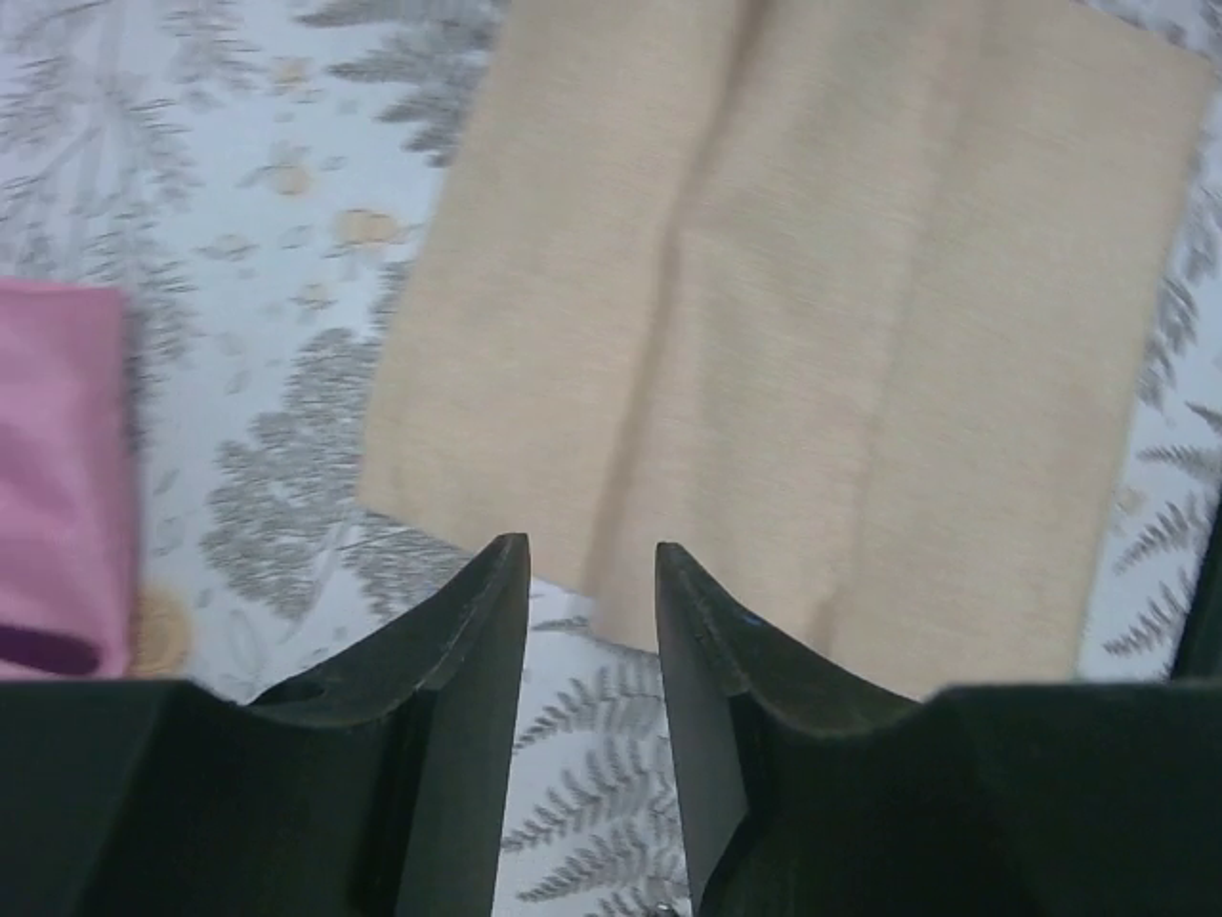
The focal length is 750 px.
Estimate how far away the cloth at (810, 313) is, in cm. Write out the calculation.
Real size ≈ 25.6 cm
Opposite edges: (433, 223), (1133, 391)
Size in pixels = √((1133 - 433)² + (391 - 223)²) = 720 px
Depth = focal length × real size / size in pixels = 750 × 25.6 / 720 = 26.7 cm
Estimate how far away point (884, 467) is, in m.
0.258
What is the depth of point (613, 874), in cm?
24.6
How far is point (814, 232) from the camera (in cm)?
25.1
